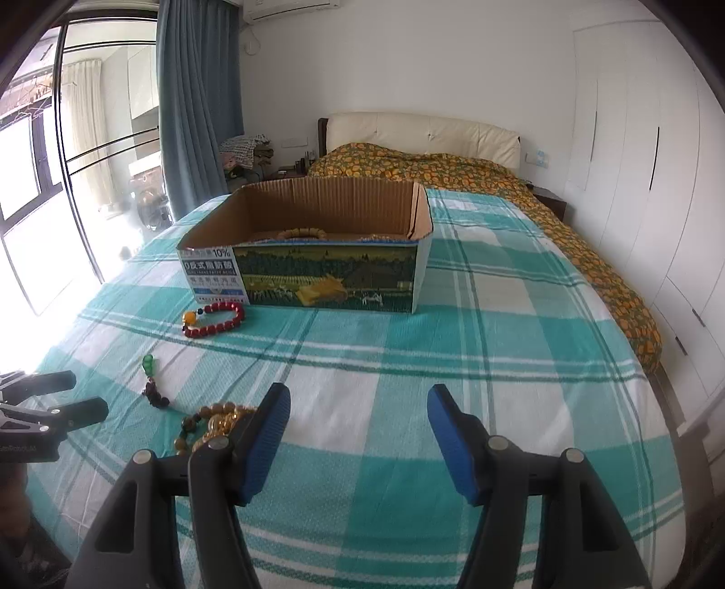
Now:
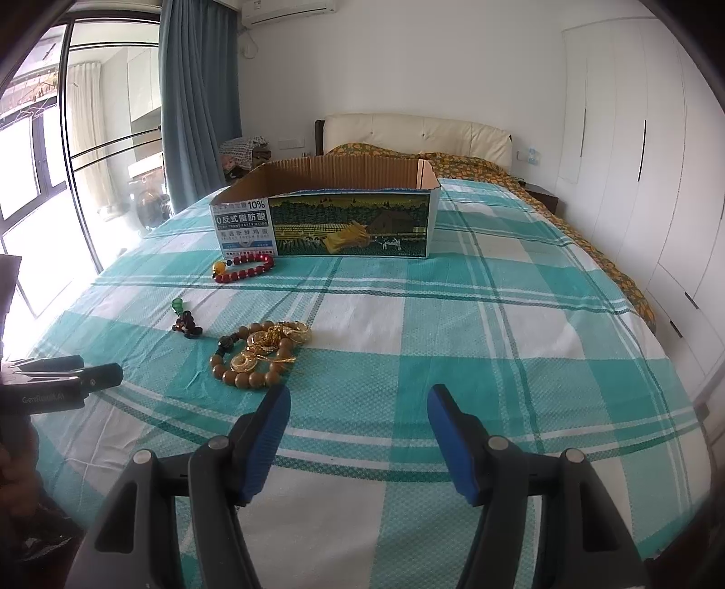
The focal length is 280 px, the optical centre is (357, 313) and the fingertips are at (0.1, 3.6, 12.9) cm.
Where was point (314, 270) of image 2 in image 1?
[285, 329]
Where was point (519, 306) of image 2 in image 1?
[510, 384]
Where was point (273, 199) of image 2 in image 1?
[237, 248]
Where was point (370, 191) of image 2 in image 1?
[345, 242]
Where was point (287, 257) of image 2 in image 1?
[260, 307]
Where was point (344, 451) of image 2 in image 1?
[295, 556]
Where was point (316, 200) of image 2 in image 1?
[283, 251]
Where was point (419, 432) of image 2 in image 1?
[369, 545]
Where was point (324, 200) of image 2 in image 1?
[293, 251]
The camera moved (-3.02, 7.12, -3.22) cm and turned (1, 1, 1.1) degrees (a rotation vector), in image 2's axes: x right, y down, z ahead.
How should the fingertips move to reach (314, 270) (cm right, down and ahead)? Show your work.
In image 1: (285, 329)
Lens distortion: small
With the camera's turn undone = (285, 329) rotated by (-1, -1, -1.1) degrees = (280, 335)
Disparity in y = 335 - 270 = 65 px
Pixels from centre = 335 - 313 = 22 px
Depth = (focal length × move down - pixels from centre × move ahead) / disparity = (280 × 7.12 - 22 × (-3.22)) / 65 = (1993.6 - (-70.84)) / 65 = 2064.44 / 65 = 31.8 cm
Right of the camera = (x - centre x) × depth / focal length = (314 - 357) × 31.8 / 280 = -4.9 cm
Down from the camera = (y - centre y) × depth / focal length = (270 - 313) × 31.8 / 280 = -4.9 cm
From the fingertips = (right, down, depth) - fingertips = (-4.9, -4.9, 31.8) - (0.1, 3.6, 12.9) = (-5.0, -8.5, 18.9) cm
Between the fingers? no
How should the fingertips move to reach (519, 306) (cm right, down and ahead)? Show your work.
In image 1: (510, 384)
Lens distortion: too large to triangulate
Depth by eye ≈ 24.8 cm
Right of the camera ≈ 16.4 cm
Down from the camera ≈ -0.7 cm
From the fingertips = (right, down, depth) - fingertips = (16.4, -0.7, 24.8) - (0.1, 3.6, 12.9) = (16.3, -4.3, 11.9) cm
Between the fingers? no
